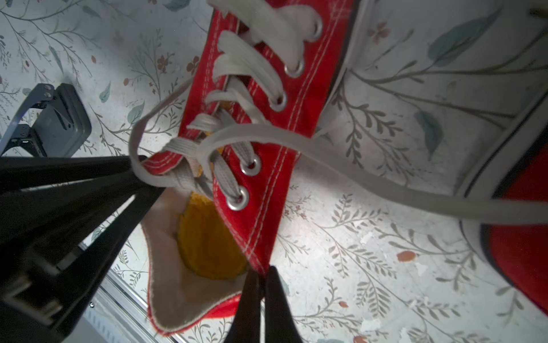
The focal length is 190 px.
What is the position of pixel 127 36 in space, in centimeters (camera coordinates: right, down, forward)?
(-12.7, -11.3, 17.7)

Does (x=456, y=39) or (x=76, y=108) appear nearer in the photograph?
(x=456, y=39)

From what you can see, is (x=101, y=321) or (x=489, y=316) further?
(x=101, y=321)

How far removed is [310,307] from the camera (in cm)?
16.3

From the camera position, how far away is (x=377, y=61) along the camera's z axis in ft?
0.379

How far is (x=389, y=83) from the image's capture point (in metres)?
0.115

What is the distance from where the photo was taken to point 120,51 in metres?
0.183

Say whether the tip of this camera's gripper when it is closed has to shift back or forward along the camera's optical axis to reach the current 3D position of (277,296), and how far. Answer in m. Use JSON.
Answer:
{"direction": "back", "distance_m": 0.023}

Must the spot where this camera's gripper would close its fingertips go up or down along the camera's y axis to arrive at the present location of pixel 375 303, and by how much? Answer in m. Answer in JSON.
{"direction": "down", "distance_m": 0.043}

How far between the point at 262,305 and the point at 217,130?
0.128 metres

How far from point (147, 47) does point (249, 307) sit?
0.674 ft

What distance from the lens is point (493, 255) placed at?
0.088m

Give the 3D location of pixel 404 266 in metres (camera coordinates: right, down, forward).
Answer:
(0.095, 0.063, 0.131)

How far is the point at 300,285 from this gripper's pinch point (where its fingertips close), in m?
0.084

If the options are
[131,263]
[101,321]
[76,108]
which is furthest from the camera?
[101,321]

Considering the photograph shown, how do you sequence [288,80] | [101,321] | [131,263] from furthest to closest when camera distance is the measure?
[101,321] → [131,263] → [288,80]

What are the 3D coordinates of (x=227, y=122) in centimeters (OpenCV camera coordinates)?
(-2.0, -2.3, 10.4)

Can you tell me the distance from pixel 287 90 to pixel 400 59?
0.073 meters

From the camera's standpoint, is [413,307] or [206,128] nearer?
[206,128]

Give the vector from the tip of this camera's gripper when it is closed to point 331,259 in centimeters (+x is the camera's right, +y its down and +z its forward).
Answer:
(5.1, 1.5, 5.3)

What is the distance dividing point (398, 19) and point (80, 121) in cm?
30.0

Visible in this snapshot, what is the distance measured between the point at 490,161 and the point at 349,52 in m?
0.096

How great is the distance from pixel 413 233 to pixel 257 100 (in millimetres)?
127

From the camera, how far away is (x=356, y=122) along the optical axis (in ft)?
0.411

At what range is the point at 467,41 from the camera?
0.330ft

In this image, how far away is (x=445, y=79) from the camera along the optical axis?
0.106 meters

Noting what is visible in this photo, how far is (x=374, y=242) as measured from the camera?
0.135m
